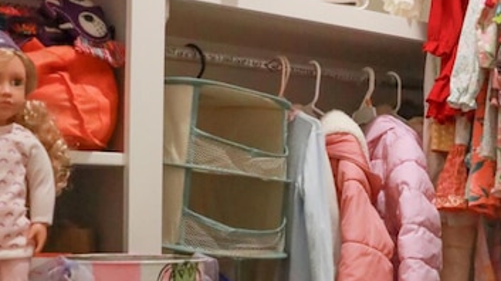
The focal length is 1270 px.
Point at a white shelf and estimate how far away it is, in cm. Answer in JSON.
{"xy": [283, 24], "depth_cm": 249.1}
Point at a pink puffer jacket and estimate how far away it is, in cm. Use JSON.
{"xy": [349, 280], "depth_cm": 239.7}
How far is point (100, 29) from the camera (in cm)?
216.6
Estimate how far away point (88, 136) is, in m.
2.111
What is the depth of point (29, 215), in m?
1.972
